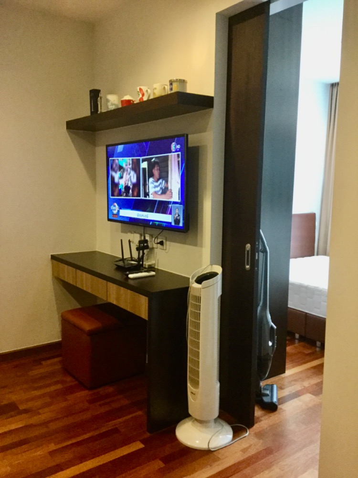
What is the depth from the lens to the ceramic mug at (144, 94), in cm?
261.0
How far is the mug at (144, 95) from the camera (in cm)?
261.0
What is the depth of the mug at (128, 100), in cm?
280.2
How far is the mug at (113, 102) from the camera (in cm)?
292.9
